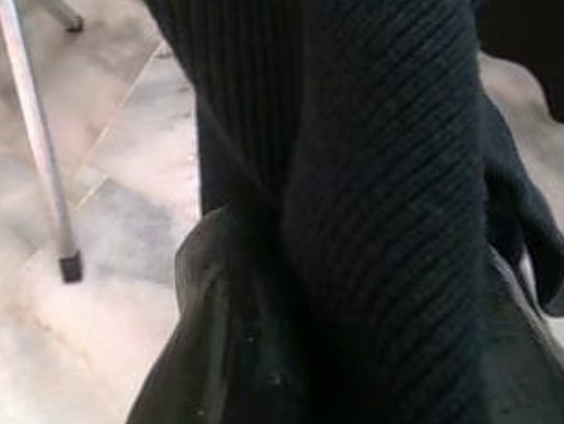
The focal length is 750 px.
distance from camera to the spot located at (352,128)? 6.0 cm
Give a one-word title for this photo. Ribbing
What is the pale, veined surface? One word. Floor
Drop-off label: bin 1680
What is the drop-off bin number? Bin 1680
Can you measure the spot located at (352,128) to point (470,100)? 1.0 cm
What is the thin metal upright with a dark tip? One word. Leg
